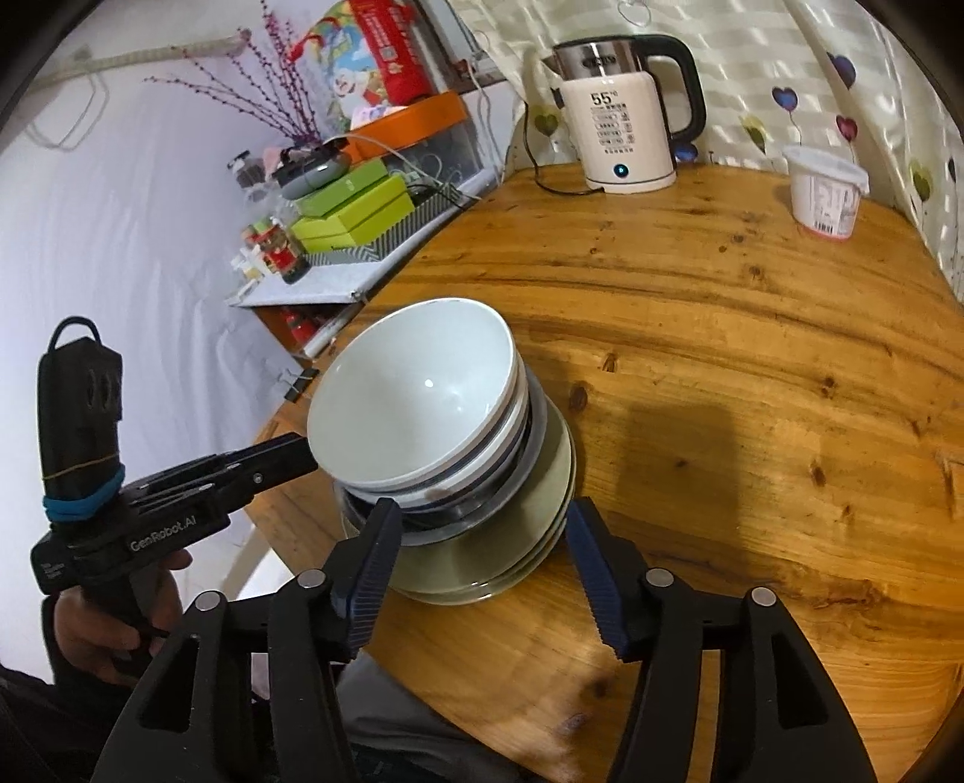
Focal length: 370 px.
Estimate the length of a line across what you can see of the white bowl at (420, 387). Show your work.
Real size ≈ 10.9 cm
Edges: (318, 462), (507, 327)
Size in pixels = √((507 − 318)² + (462 − 327)²) = 232 px
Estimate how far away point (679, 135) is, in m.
0.36
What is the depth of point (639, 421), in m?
0.22
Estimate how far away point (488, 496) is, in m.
0.16
